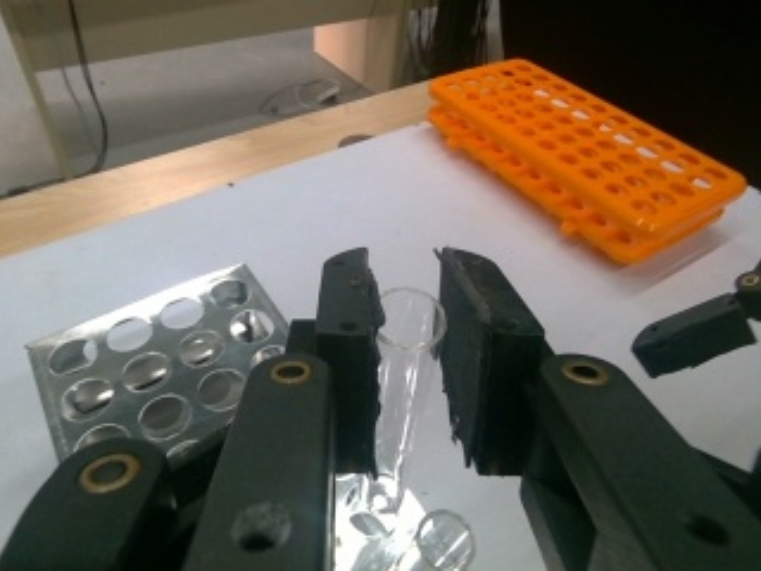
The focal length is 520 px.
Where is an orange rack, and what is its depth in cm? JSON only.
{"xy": [631, 186], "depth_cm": 36.9}
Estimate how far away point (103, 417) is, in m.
0.194
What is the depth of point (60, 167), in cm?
154.4
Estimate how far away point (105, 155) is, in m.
1.618
